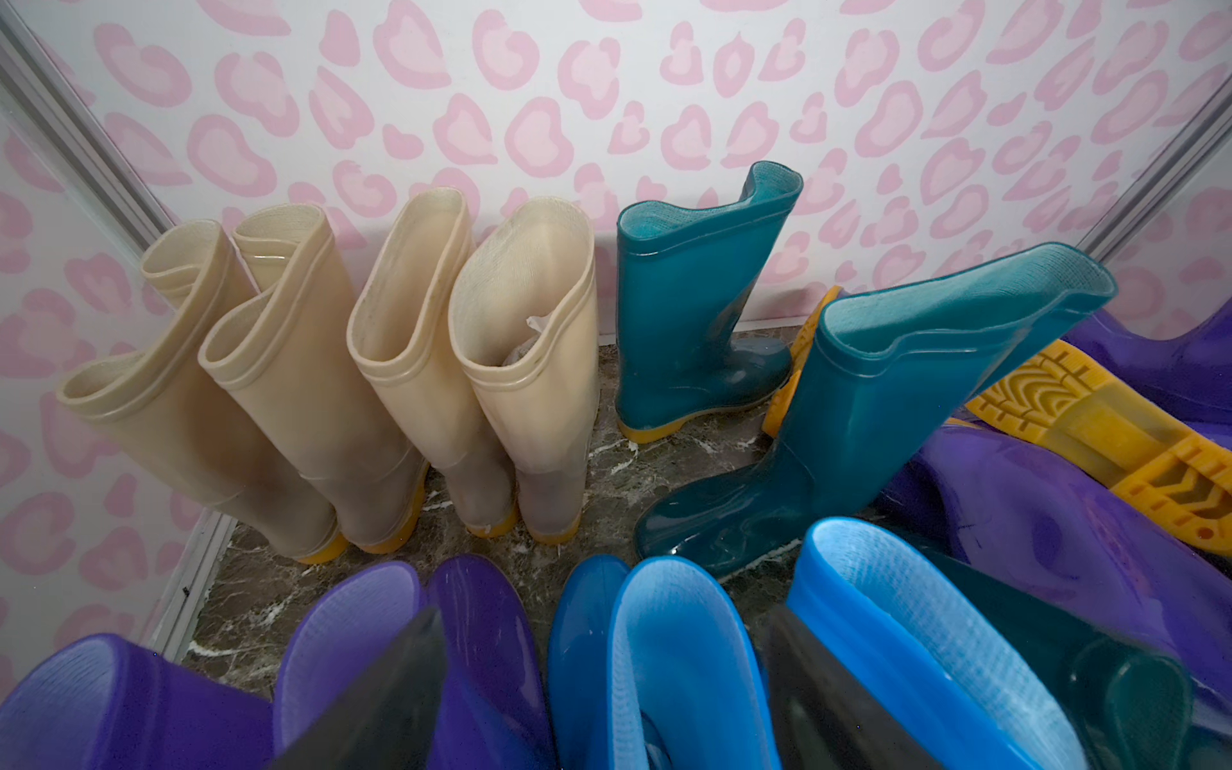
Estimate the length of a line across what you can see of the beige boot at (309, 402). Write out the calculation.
Physical span ≈ 27.4 cm
Endpoints: (237, 227), (370, 552)
Span in the image = sqrt((370 - 237)^2 + (552 - 227)^2) = 351 px
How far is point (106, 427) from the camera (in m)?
0.215
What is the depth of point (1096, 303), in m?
0.228
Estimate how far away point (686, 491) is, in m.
0.430
